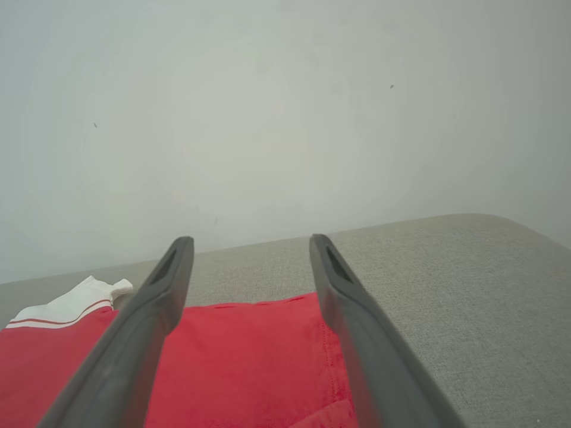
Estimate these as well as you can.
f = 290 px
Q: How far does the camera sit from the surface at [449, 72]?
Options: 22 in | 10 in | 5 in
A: 22 in
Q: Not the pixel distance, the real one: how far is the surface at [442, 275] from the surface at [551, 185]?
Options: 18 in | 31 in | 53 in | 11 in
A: 18 in
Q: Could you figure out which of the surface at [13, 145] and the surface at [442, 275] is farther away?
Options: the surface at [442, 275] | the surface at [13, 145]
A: the surface at [13, 145]
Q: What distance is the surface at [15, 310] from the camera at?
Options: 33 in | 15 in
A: 15 in
